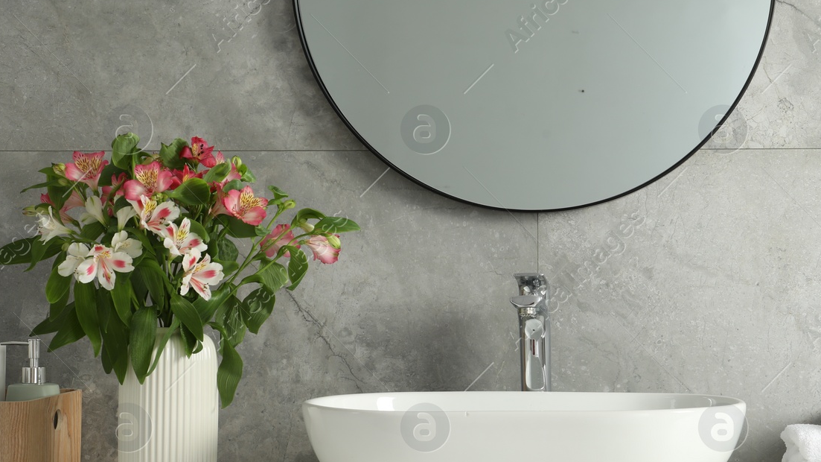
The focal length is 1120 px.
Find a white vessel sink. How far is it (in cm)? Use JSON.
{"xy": [524, 449], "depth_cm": 113.5}
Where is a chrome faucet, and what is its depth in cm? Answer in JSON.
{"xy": [533, 331], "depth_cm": 142.2}
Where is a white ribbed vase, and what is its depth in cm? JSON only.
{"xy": [170, 426], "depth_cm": 126.7}
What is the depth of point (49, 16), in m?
1.51
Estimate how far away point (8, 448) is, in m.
1.32
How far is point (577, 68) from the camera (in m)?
1.50
